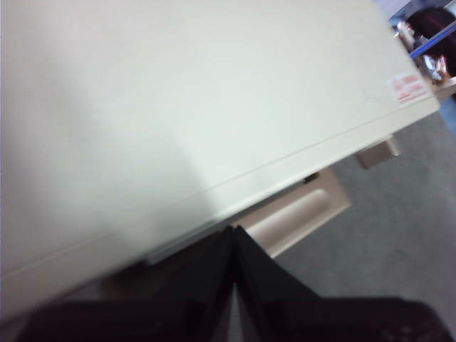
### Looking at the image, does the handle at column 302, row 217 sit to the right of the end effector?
Yep

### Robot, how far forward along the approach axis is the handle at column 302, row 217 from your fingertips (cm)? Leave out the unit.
3.6

